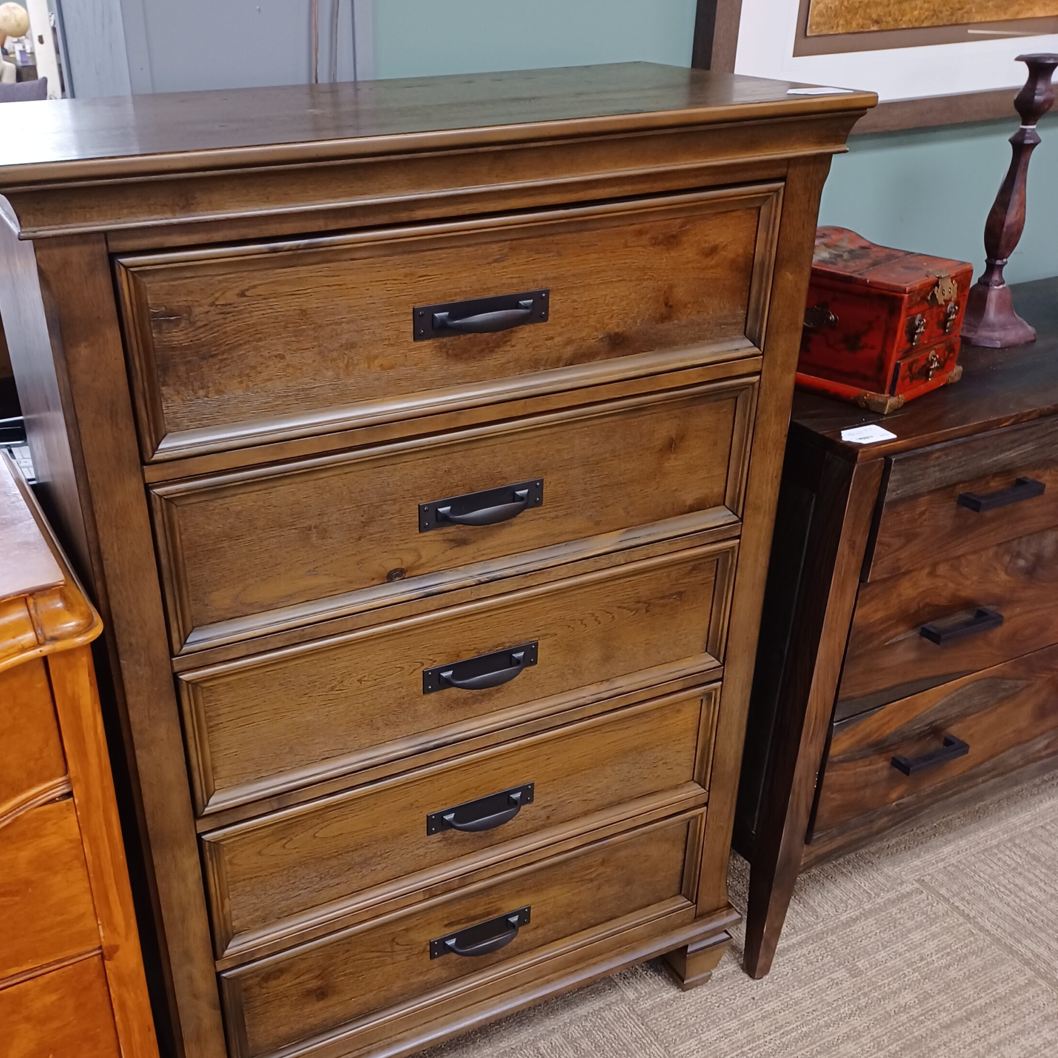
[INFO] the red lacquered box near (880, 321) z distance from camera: 245.5 cm
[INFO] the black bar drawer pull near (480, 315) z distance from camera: 199.6 cm
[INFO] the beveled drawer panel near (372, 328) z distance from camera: 195.0 cm
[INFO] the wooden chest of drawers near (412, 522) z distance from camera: 209.3 cm
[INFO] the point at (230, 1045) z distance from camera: 234.8 cm
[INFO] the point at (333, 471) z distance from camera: 200.8 cm
